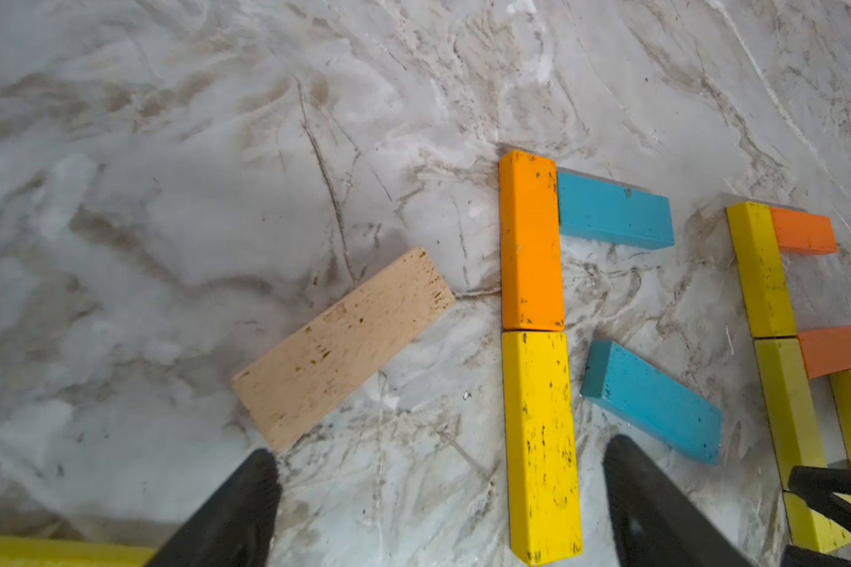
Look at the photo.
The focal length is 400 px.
**Question:** left or right of the gripper, the bright yellow flat wooden plank @ (541, 445)?
**Answer:** Right

**Question:** What's the distance between the gripper's fingertips and the orange flat wooden plank @ (530, 238) (millimeters)? No need to be exact.
**Answer:** 131 mm

**Question:** Camera distance of the bright yellow flat wooden plank @ (541, 445) (millimeters)? No need to be exact.
**Answer:** 180 mm

**Question:** If the jaws kept going straight ahead, would they pass within 22 mm of the plain pale wooden plank @ (344, 350)? Return a boolean.
**Answer:** False

**Question:** What forward advance puts the fingertips level with the plain pale wooden plank @ (344, 350) (millimeters)? No need to be exact.
**Answer:** 58 mm

**Question:** How far is the teal-blue flat wooden plank @ (614, 210) from the end effector fingertips (millimeters)? No need to be exact.
**Answer:** 186 mm

